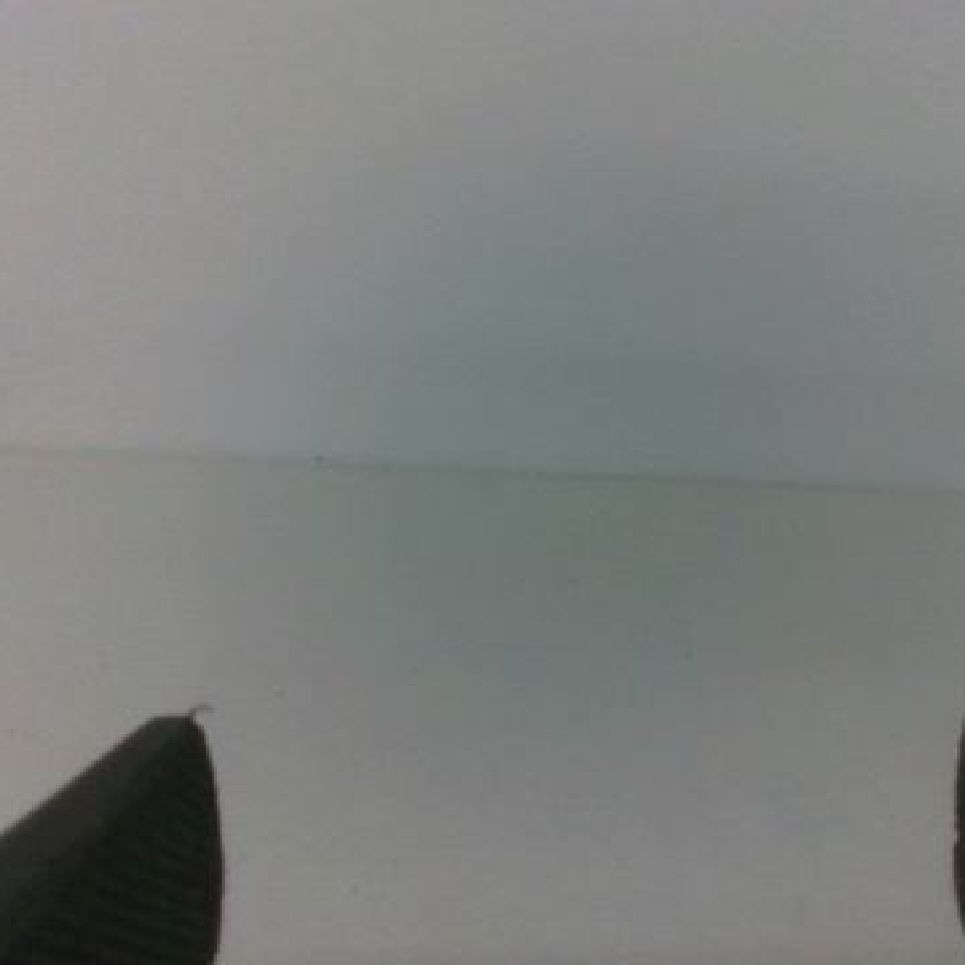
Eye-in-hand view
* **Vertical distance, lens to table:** 280 millimetres.
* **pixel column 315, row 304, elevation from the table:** 86 millimetres.
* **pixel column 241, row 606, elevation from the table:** 0 millimetres.
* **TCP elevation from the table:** 201 millimetres.
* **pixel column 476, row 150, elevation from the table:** 167 millimetres.
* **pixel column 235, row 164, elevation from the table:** 152 millimetres.
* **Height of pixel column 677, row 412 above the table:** 40 millimetres.
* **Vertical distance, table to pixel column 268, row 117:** 174 millimetres.
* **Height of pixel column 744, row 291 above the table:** 108 millimetres.
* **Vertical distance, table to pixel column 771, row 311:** 99 millimetres.
